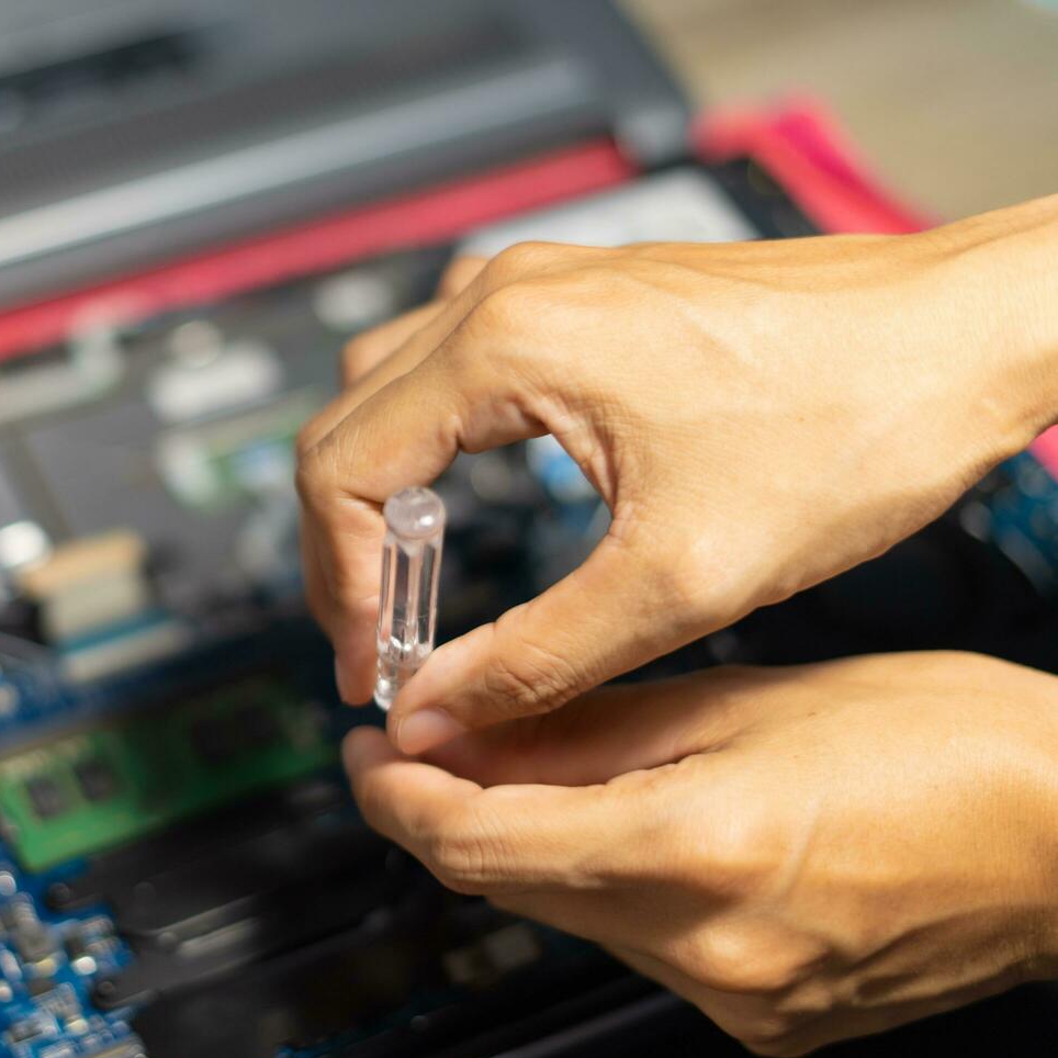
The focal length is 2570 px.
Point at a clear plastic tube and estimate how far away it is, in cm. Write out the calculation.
Position in the image: (406, 589)
Edge pixels: (389, 708), (419, 487)
Size in pixels = sqrt((419 - 389)**2 + (708 - 487)**2) = 223 px
Real size ~ 3.5 cm
Depth = focal length * real size / size in pixels = 2570 * 3.5 / 223 = 40.3 cm
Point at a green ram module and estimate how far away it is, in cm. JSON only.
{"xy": [150, 769], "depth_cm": 48.5}
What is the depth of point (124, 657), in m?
0.507
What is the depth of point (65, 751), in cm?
48.8
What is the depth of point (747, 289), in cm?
40.4
